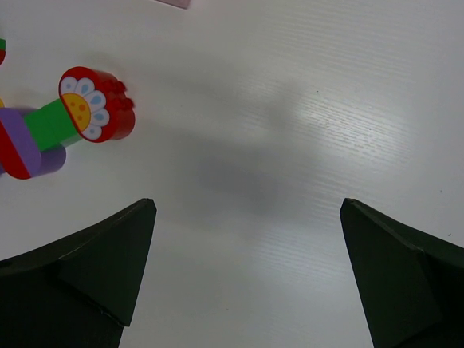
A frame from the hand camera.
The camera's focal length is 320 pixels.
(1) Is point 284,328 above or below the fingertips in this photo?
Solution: Point 284,328 appears below the fingertips in the photo.
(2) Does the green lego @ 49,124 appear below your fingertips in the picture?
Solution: No.
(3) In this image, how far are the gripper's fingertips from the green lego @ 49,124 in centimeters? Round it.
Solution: The green lego @ 49,124 is 20 centimeters away.
